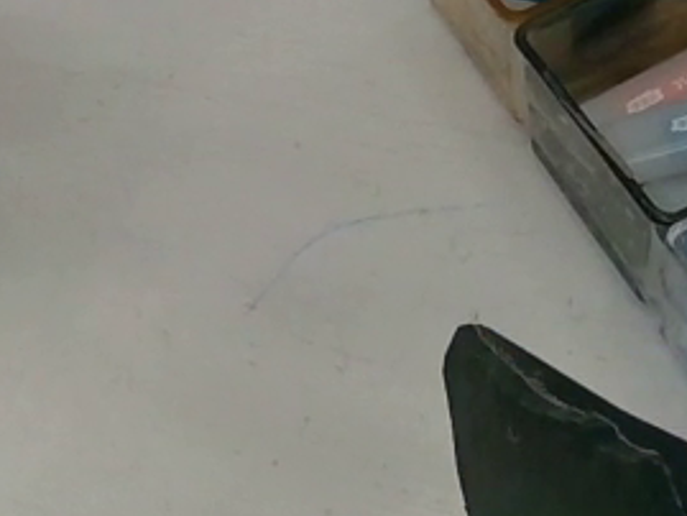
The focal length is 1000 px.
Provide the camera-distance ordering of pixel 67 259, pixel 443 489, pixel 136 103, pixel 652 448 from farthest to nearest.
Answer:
pixel 136 103 > pixel 67 259 > pixel 443 489 > pixel 652 448

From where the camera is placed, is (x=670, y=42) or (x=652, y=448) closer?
(x=652, y=448)

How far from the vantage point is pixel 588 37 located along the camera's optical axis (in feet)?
1.08

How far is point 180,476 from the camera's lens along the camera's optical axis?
334mm

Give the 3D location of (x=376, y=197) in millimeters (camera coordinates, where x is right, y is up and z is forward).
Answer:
(11, 22, 370)

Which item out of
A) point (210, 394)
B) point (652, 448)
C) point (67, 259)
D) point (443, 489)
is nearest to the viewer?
point (652, 448)

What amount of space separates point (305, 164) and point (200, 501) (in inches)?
5.16

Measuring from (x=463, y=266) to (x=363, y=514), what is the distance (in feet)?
0.30

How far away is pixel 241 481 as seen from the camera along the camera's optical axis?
0.33 m

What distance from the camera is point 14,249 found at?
0.39 m

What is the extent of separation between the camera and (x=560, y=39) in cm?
32.4

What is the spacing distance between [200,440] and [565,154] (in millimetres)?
152

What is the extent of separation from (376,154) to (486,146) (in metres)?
0.04

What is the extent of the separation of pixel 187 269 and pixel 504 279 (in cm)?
11.4

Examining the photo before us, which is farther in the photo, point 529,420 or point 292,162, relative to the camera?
point 292,162

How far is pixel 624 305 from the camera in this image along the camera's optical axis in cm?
33.6

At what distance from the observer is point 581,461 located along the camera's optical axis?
102 mm

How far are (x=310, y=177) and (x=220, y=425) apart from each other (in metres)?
0.10

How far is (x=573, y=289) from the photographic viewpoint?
342 mm

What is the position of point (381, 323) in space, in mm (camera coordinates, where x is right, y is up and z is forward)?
(12, -22, 347)

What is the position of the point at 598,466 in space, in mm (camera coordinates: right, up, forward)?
(24, -20, 98)

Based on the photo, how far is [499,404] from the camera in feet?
0.42

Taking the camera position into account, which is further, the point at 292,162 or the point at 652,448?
the point at 292,162
